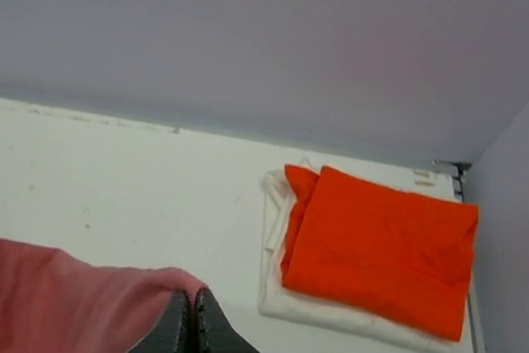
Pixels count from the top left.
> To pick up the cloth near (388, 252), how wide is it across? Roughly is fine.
0.23 meters wide.
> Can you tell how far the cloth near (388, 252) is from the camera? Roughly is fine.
About 0.64 meters from the camera.
